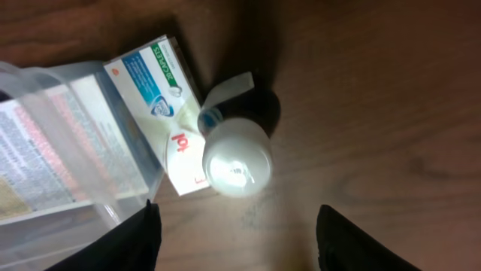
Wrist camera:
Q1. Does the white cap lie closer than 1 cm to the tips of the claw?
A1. no

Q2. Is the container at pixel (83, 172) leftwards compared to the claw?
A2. yes

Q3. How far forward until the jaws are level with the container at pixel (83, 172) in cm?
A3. Something like 9.6 cm.

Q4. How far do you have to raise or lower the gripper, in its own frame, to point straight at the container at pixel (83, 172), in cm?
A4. Shift 4.0 cm down.

